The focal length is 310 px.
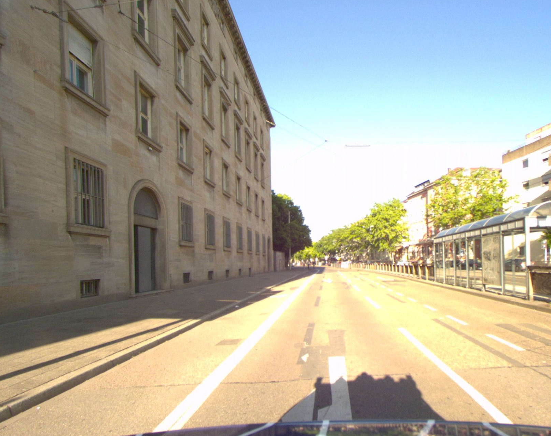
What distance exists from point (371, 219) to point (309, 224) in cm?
1304

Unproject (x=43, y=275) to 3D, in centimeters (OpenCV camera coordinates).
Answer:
(-594, 158, 914)

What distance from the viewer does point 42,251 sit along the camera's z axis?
30.3 ft

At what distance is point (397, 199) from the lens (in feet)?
215

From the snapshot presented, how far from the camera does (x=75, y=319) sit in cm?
908

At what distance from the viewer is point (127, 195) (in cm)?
1299

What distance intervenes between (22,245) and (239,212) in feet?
62.2

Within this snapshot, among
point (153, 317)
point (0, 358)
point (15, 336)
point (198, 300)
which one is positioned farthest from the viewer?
point (198, 300)

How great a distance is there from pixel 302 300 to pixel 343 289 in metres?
4.92

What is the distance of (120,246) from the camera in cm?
1220

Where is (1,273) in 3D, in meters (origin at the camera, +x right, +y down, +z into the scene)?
(-6.12, 1.36, 8.12)

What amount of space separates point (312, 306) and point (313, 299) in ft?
6.38

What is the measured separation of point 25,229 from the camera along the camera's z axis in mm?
8870

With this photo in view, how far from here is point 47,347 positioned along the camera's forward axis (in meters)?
6.44

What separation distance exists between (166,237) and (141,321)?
6.88 metres

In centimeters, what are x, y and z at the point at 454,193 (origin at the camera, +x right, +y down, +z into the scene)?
(2282, -319, 3707)

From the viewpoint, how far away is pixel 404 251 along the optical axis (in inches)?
2680

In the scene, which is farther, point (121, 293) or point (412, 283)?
point (412, 283)

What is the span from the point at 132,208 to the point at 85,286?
3.57m

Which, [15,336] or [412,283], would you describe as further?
[412,283]

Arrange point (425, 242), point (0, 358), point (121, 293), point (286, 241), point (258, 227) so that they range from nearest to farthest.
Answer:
point (0, 358)
point (121, 293)
point (258, 227)
point (286, 241)
point (425, 242)

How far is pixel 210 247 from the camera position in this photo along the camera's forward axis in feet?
65.9
